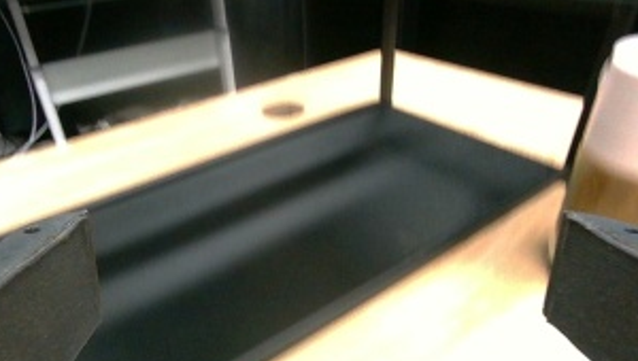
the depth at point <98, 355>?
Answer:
around 6.6 in
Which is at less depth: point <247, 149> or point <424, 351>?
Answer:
point <424, 351>
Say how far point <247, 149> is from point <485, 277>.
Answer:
around 6.7 in
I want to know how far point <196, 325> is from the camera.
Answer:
around 7.1 in
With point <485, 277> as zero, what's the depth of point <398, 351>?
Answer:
around -1.4 in
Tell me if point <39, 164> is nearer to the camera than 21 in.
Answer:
yes
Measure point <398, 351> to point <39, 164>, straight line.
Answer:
around 11.2 in
